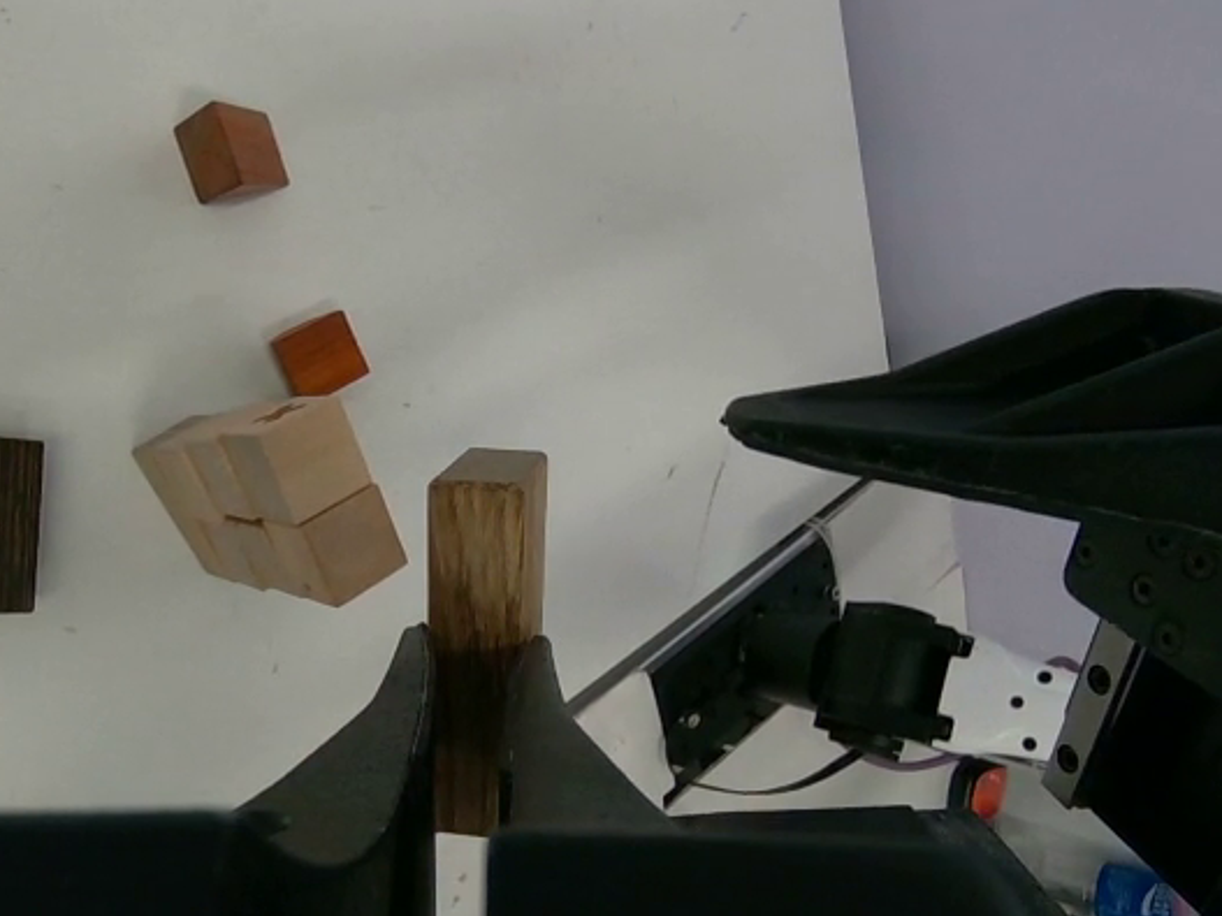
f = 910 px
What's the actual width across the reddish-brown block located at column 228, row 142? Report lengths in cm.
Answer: 3.8 cm.
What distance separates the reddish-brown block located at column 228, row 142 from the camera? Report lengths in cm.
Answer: 32.7 cm.
